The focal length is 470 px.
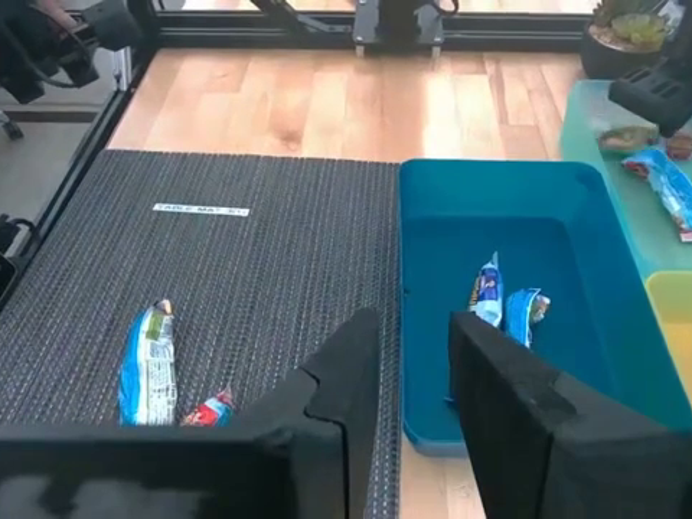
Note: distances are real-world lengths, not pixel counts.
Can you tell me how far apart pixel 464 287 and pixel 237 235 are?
22.8 centimetres

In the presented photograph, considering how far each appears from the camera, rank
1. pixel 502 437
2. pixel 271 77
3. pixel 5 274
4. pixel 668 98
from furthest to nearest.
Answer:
pixel 271 77, pixel 5 274, pixel 668 98, pixel 502 437

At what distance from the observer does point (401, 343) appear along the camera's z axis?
39.3 cm

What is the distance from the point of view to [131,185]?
1.706 ft

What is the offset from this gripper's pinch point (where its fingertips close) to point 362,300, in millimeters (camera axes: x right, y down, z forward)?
(0, 19, 313)

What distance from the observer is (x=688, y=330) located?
385 millimetres

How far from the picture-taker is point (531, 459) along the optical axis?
64 mm

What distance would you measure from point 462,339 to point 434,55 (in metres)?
0.636

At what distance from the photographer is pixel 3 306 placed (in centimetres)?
42.7

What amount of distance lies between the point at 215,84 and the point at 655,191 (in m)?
0.548

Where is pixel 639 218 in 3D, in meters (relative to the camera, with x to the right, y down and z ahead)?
(0.301, -0.042, 0.463)

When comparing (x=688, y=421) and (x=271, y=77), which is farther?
(x=271, y=77)

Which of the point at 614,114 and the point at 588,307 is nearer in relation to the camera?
the point at 588,307

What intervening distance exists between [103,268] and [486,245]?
14.53 inches

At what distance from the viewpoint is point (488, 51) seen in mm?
655

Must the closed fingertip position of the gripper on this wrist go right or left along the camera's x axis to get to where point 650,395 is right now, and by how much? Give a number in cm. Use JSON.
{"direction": "right", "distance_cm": 20.3}

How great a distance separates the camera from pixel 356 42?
64.2 centimetres

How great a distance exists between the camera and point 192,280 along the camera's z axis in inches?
17.39

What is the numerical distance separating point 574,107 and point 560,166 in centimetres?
10.9

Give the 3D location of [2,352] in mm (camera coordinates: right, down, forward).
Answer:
(-288, 78, 403)

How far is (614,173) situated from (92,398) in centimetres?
55.3

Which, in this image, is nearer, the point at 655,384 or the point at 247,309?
the point at 655,384

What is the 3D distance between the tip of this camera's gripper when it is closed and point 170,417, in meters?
0.301

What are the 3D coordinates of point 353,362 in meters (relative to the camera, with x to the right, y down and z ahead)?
(0.001, 0.017, 0.077)

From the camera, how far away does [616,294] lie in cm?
37.3

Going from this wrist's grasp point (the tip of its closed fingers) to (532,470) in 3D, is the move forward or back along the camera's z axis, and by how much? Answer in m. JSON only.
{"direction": "back", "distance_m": 0.045}

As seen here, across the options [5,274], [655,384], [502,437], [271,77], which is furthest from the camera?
[271,77]
